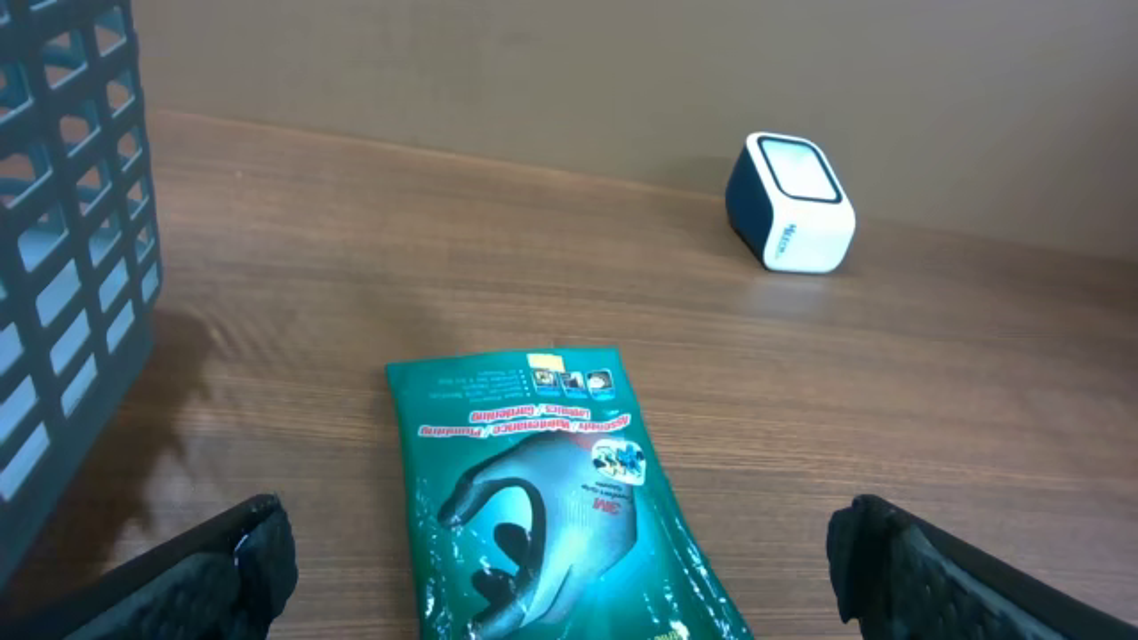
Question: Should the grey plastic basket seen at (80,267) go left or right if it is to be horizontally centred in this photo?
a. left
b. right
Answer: b

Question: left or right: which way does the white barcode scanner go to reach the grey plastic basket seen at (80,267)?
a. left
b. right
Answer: a

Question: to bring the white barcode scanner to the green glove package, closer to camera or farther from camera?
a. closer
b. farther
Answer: a

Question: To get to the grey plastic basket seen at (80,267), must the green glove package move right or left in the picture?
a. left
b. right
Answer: a

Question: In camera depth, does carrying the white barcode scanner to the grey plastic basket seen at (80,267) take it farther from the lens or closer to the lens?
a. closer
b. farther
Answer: a

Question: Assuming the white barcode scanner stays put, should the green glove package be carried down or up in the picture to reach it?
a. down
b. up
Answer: b

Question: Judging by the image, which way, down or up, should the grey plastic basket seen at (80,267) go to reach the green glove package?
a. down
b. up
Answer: a

